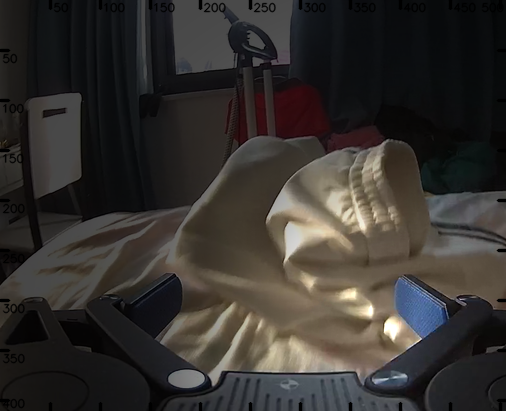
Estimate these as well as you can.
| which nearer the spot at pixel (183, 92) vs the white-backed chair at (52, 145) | the white-backed chair at (52, 145) |
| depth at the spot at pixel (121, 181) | 5.7 ft |
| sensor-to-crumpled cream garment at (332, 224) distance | 1.0 ft |
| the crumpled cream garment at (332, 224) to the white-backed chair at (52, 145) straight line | 4.0 ft |
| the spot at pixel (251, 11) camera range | 5.2 ft |
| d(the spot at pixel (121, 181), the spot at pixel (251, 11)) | 3.6 ft |
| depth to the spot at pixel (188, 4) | 5.3 ft |
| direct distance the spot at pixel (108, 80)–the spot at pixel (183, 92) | 1.4 ft |
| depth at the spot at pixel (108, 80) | 5.3 ft |
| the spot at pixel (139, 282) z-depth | 1.3 ft |
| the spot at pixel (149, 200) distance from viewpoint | 5.9 ft |
